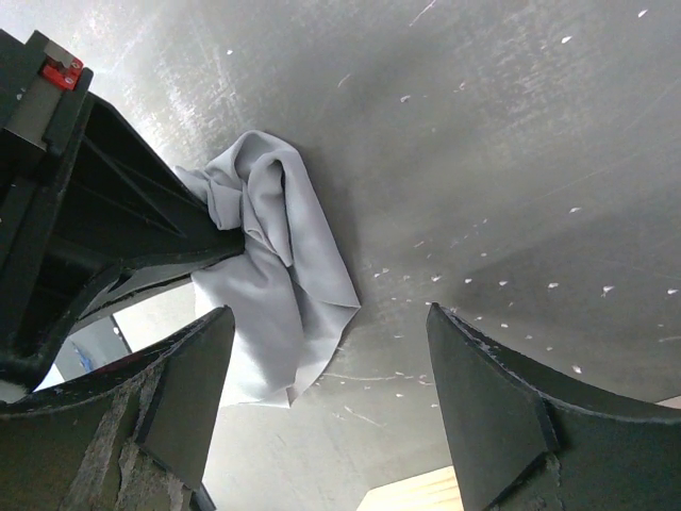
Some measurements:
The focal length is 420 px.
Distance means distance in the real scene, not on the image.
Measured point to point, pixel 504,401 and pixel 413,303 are 3 inches apart.
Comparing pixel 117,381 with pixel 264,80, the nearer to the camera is pixel 117,381.
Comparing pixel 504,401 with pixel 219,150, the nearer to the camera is pixel 504,401.
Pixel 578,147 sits 5 inches from the camera.
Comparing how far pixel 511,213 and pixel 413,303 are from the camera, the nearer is pixel 511,213.
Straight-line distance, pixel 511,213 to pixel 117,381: 5 inches.
